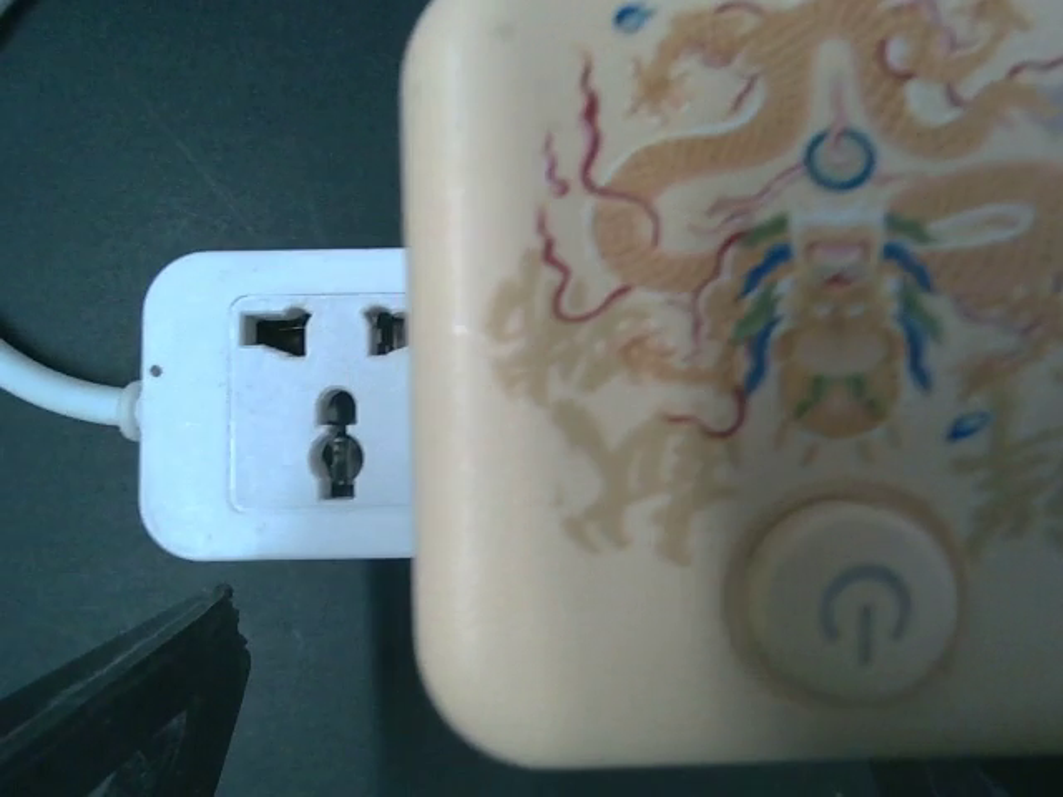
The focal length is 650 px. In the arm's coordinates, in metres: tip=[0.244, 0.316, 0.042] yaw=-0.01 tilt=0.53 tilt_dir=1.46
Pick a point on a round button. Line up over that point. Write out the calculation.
Round button: at (851, 588)
Where the gripper would land: (543, 626)
Offset right in the image: about 0.017 m
Offset up in the image: about 0.016 m
Image right, in the arm's axes = (cos(yaw), sin(yaw)) = (cos(-0.01), sin(-0.01)) = (1.000, -0.010)
Image up, in the arm's axes = (-sin(yaw), cos(yaw)) = (0.010, 1.000)
Move = offset right * image right + offset up * image up = 0.017 * (1.000, -0.010) + 0.016 * (0.010, 1.000) = (0.017, 0.016) m
Goal = tip + move = (0.244, 0.316) + (0.017, 0.016) = (0.261, 0.332) m
Distance to move = sqrt(0.017^2 + 0.016^2) = 0.023 m
Already lined up (within 0.02 m)? 0.023 >= 0.02, so no
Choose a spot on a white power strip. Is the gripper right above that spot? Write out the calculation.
White power strip: at (256, 336)
Where the gripper would land: (543, 626)
Offset right in the image: about -0.046 m
Offset up in the image: about 0.045 m
Image right, in the arm's axes = (cos(yaw), sin(yaw)) = (cos(-0.01), sin(-0.01)) = (1.000, -0.010)
Image up, in the arm's axes = (-sin(yaw), cos(yaw)) = (0.010, 1.000)
Move = offset right * image right + offset up * image up = -0.046 * (1.000, -0.010) + 0.045 * (0.010, 1.000) = (-0.046, 0.045) m
Goal = tip + move = (0.244, 0.316) + (-0.046, 0.045) = (0.198, 0.361) m
Distance to move = sqrt((-0.046)^2 + 0.045^2) = 0.064 m
Lined up (within 0.02 m)? 0.064 >= 0.02, so no
